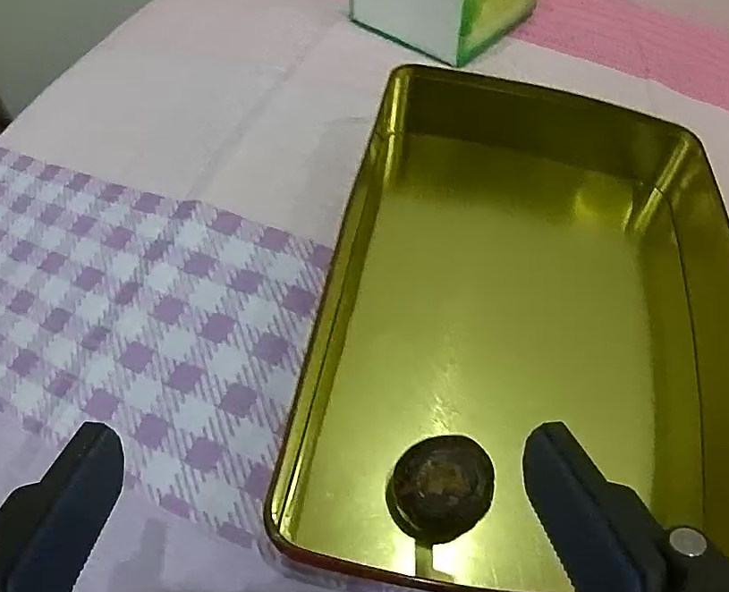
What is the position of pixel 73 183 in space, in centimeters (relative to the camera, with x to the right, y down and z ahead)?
(-16.2, -6.3, 27.5)

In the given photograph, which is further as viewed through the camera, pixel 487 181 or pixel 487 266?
pixel 487 181

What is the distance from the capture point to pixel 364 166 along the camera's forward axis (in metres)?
0.222

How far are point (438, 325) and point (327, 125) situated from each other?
5.52 inches

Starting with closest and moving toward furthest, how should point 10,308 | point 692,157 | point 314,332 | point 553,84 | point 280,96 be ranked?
point 314,332 < point 10,308 < point 692,157 < point 280,96 < point 553,84

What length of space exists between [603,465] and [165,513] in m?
0.172

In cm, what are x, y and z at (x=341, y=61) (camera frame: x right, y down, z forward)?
(-1.4, -15.6, 34.5)

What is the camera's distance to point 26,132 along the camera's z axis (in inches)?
11.76

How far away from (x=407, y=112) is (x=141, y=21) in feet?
0.818

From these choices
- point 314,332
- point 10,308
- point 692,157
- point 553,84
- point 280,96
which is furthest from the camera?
point 553,84

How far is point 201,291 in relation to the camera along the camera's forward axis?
239mm

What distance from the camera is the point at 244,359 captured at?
22.2 cm

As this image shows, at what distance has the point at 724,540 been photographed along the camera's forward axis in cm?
16.7

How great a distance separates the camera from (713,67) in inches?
15.35

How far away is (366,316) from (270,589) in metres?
0.118

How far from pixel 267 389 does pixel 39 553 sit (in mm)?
149

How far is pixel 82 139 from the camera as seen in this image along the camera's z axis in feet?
0.969

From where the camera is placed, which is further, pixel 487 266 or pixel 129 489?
pixel 487 266

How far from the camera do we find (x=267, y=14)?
0.382 meters

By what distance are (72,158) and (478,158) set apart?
23.4 cm

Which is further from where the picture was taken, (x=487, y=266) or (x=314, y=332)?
(x=487, y=266)

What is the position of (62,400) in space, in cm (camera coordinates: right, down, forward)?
(-12.7, 4.5, 20.7)

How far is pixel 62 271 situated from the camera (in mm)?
244
